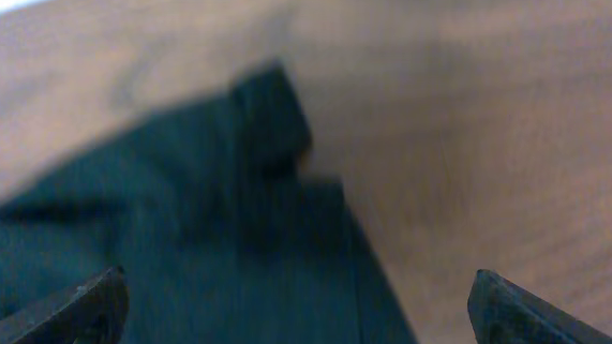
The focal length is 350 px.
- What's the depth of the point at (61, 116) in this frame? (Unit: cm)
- About 19.7cm
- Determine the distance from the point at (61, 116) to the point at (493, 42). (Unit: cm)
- About 23.9cm
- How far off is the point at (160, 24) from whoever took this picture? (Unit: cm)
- About 20.2cm
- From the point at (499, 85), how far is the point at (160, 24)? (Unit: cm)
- About 18.9cm
